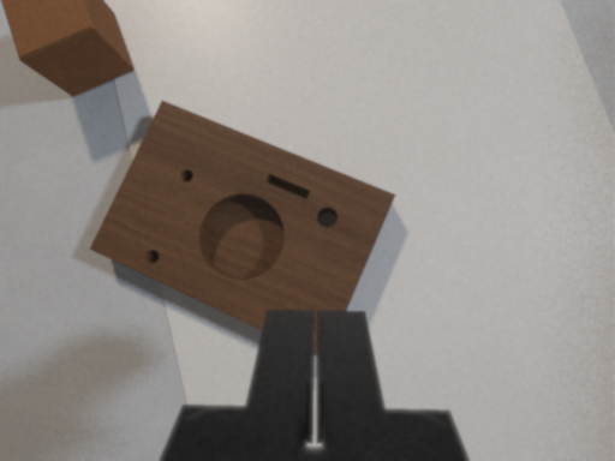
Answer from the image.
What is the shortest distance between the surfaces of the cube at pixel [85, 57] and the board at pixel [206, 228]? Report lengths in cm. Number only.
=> 4
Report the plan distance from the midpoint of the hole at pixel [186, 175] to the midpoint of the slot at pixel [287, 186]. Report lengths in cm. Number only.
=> 5
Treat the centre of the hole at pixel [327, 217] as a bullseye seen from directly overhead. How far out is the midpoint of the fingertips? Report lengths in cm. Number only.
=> 5
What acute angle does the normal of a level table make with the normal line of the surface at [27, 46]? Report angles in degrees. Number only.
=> 1
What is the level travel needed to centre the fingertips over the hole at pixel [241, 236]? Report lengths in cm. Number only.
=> 6
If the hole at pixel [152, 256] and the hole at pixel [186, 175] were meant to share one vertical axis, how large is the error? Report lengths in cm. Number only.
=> 5
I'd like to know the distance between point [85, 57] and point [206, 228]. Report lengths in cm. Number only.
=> 11
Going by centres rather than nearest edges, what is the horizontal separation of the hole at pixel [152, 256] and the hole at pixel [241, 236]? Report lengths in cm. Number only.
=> 5
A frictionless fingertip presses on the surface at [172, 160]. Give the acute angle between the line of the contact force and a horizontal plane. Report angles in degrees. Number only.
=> 90
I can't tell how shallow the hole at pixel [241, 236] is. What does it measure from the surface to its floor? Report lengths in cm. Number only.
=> 1
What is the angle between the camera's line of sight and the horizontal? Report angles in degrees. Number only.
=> 82
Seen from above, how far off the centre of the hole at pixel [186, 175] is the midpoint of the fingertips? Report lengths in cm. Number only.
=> 10
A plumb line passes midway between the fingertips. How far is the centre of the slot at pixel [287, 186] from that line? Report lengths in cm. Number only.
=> 7
